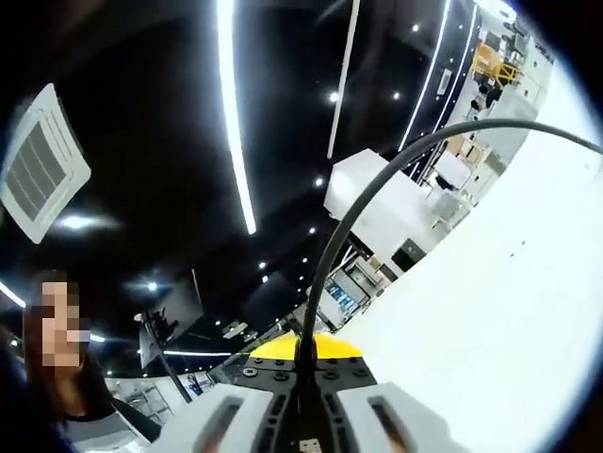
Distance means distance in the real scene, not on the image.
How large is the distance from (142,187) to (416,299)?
252.8 centimetres

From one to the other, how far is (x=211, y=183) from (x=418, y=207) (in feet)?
9.900

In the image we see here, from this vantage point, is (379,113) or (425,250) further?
(379,113)

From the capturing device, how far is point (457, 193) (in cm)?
171.0

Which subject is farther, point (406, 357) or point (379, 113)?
point (379, 113)

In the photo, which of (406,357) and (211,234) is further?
(211,234)

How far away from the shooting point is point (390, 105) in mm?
3275

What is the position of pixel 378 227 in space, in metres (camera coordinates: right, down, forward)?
(1.202, -0.192, 3.072)

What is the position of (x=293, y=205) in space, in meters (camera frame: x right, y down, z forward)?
(-0.206, -0.658, 3.761)

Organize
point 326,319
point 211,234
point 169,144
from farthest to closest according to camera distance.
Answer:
point 326,319, point 211,234, point 169,144

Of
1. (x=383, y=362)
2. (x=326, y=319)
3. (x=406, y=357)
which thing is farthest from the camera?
(x=326, y=319)

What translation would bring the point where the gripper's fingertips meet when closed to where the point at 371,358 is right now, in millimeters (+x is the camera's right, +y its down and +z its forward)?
(191, 300, 370)

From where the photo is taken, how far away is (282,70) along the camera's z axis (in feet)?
5.467

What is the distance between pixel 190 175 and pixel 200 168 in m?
0.137

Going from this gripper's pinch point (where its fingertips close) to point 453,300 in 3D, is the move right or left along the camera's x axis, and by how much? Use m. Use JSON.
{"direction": "right", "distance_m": 0.329}

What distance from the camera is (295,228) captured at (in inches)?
171.10

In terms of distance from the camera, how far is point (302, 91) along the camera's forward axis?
6.809 feet

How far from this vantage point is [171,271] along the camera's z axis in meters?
2.704

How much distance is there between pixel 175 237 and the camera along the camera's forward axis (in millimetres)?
2391

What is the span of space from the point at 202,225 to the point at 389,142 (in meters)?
4.629

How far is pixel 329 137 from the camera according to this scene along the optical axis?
307.6 centimetres

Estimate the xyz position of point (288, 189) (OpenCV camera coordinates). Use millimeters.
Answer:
(-270, -878, 3376)

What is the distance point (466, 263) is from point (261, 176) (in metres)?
2.811

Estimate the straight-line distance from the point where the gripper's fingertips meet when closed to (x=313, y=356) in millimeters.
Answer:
37

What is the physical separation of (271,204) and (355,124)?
2.178m

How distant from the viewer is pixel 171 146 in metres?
1.557

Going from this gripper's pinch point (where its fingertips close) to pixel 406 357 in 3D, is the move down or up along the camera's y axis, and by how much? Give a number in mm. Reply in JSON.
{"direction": "down", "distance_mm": 196}
